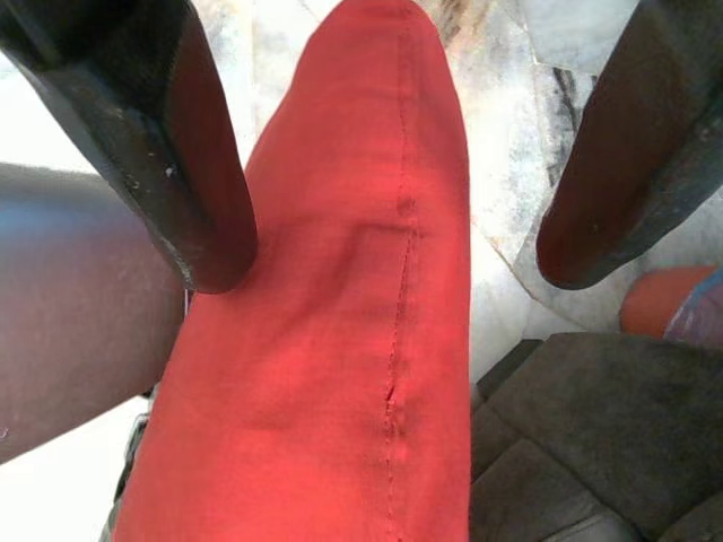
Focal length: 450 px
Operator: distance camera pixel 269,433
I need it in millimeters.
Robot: The z-distance from the camera to pixel 269,433 is 80 mm.
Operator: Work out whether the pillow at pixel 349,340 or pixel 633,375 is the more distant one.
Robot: Of the pillow at pixel 349,340 and pixel 633,375, the one sitting further away is pixel 633,375.
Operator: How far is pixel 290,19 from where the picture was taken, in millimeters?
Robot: Pixel 290,19 lies at roughly 657 mm from the camera.
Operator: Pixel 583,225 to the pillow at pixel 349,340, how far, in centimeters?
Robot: The 3D distance between pixel 583,225 and the pillow at pixel 349,340 comes to 4.9 cm.
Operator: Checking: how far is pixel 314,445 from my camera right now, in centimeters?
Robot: Pixel 314,445 has a depth from the camera of 7.7 cm.
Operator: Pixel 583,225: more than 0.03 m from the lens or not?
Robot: yes
